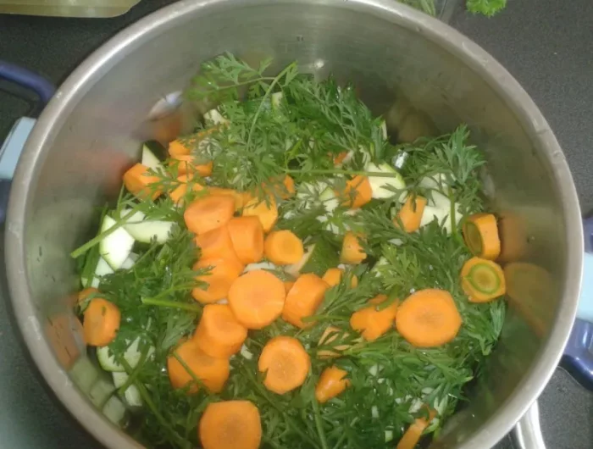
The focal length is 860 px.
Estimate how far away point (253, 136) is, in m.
0.41
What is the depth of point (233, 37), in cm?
38.9
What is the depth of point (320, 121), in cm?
41.0
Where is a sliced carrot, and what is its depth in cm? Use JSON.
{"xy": [429, 318], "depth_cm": 37.6}
